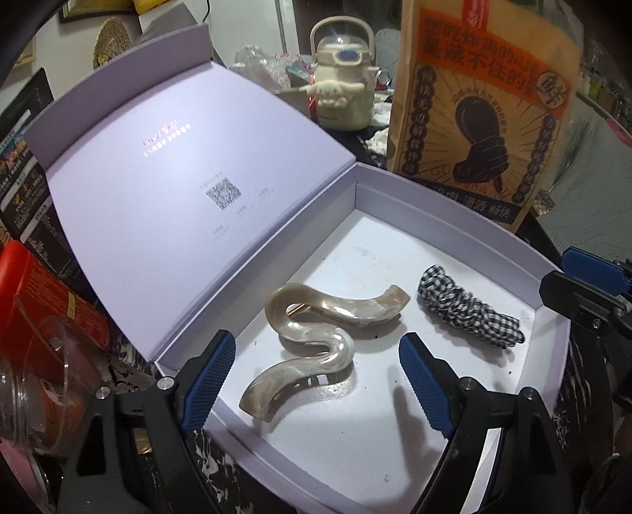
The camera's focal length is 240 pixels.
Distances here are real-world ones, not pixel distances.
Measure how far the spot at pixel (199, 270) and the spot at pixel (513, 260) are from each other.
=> around 0.236 m
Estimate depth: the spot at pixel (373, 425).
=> around 0.134 m
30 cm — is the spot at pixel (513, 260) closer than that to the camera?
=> yes
